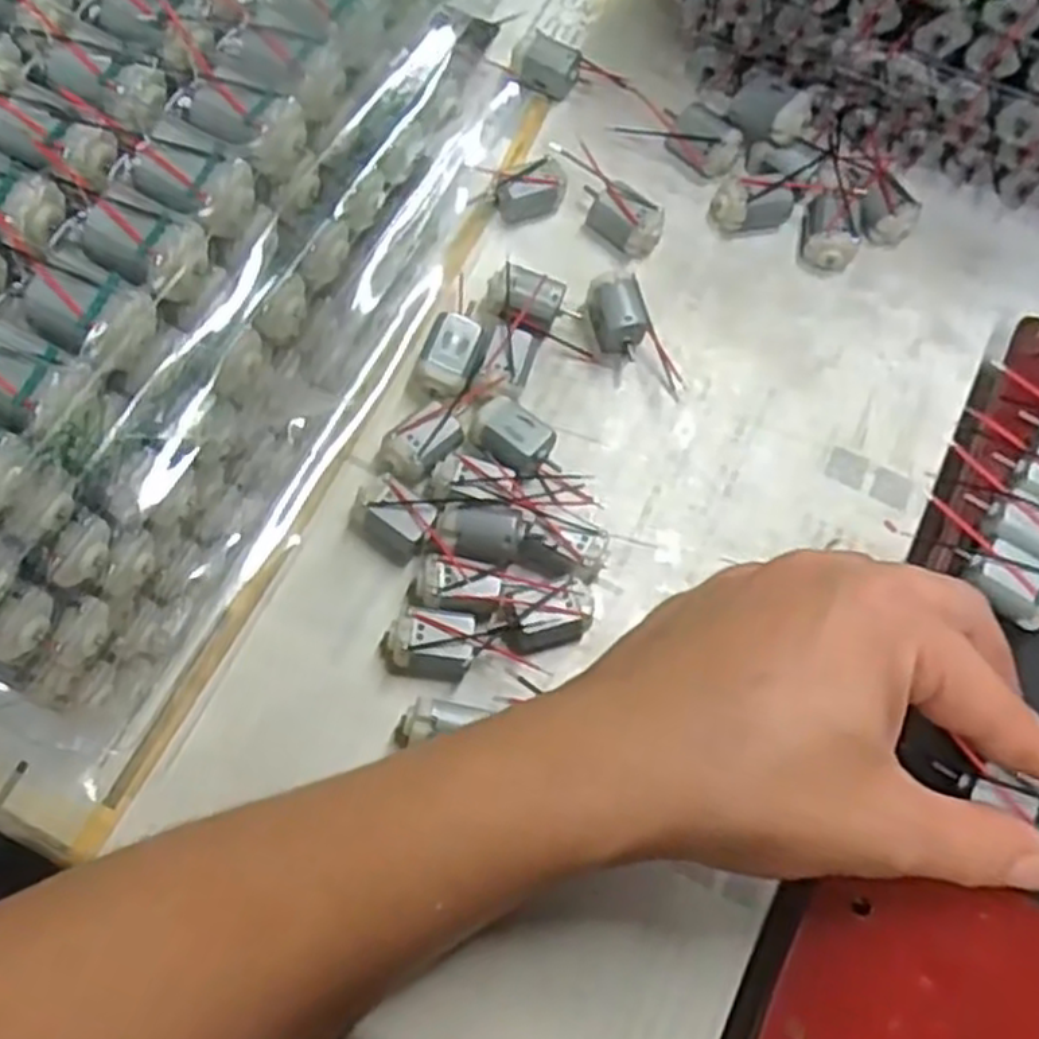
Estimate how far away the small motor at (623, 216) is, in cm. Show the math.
Edge pixels: (584, 221), (664, 221)
True size ~ 3.2 cm
Size in pixels = 664 - 584 = 80 px
Focal length ~ 950 px
Distance from the camera = focal length * true size / size in pixels = 950 * 3.2 / 80 = 38.0 cm
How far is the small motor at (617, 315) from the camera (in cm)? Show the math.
Edge pixels: (618, 273), (618, 358)
True size ~ 3.2 cm
Size in pixels = 358 - 273 = 85 px
Distance from the camera = focal length * true size / size in pixels = 950 * 3.2 / 85 = 35.8 cm
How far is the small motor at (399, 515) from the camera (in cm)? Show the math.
Edge pixels: (355, 498), (428, 544)
True size ~ 2.9 cm
Size in pixels = sqrt((428 - 355)**2 + (544 - 498)**2) = 86 px
Distance from the camera = focal length * true size / size in pixels = 950 * 2.9 / 86 = 32.0 cm
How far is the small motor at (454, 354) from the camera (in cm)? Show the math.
Edge pixels: (470, 317), (431, 396)
True size ~ 3.2 cm
Size in pixels = sqrt((470 - 431)**2 + (396 - 317)**2) = 88 px
Distance from the camera = focal length * true size / size in pixels = 950 * 3.2 / 88 = 34.5 cm
